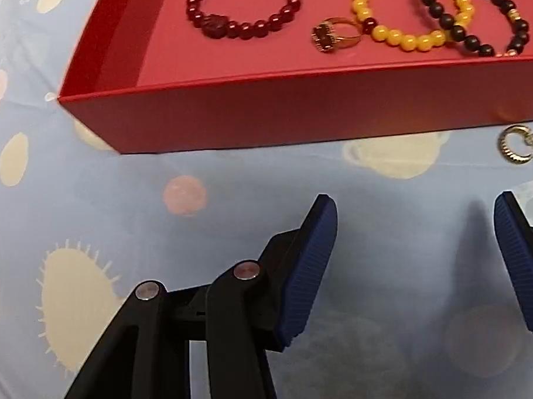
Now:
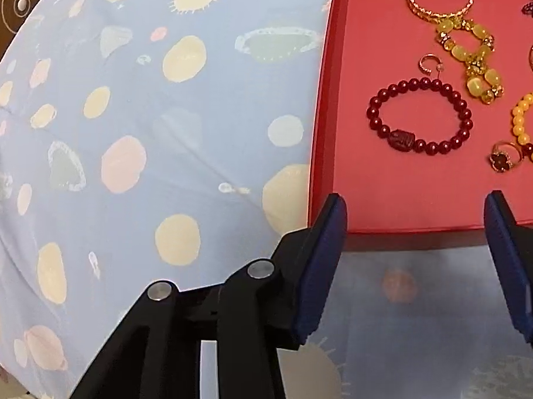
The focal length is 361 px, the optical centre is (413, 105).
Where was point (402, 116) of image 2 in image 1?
[225, 3]
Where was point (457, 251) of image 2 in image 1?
[257, 152]
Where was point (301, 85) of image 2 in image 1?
out of view
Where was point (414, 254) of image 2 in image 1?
[205, 155]
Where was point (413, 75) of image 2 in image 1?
out of view
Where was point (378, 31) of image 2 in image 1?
out of view
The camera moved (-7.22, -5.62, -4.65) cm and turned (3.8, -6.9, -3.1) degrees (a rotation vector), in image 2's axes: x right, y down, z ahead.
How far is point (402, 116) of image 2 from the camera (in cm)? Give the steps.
Match in image 1: (225, 3)
Lens distortion: too large to triangulate
Depth ≈ 23.5 cm
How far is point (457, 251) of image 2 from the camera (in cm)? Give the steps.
Match in image 1: (257, 152)
Lens distortion: too large to triangulate
Depth ≈ 18.8 cm
